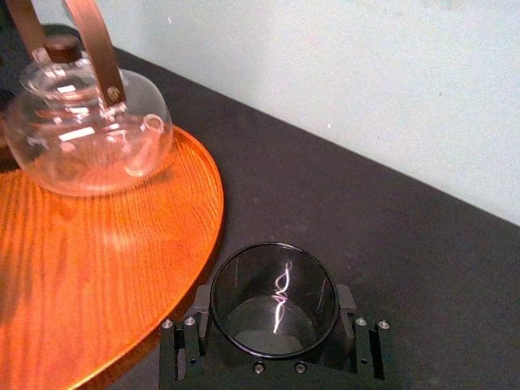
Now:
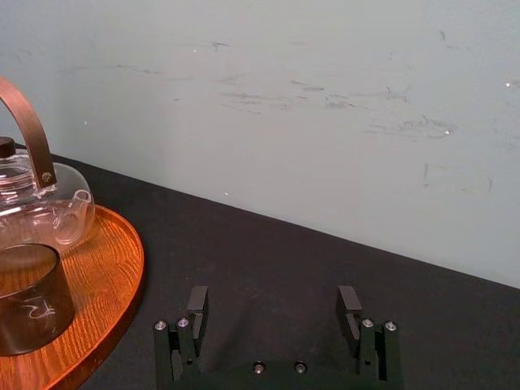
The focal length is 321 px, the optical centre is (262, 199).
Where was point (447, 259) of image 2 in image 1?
out of view
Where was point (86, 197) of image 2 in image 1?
[157, 125]
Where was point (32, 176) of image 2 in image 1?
[97, 91]
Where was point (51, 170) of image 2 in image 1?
[118, 84]
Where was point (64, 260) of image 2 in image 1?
[137, 192]
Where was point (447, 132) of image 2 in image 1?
out of view
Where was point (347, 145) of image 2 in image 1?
out of view
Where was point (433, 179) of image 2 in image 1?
out of view
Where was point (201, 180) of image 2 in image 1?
[299, 105]
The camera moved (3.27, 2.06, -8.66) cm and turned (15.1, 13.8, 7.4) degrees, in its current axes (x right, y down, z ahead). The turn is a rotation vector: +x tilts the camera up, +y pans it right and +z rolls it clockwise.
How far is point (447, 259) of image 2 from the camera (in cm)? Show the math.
In image 1: out of view, so can't triangulate
Depth by eye ≈ 37.6 cm
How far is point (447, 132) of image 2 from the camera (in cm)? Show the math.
In image 1: out of view, so can't triangulate
Depth by eye ≈ 32.8 cm
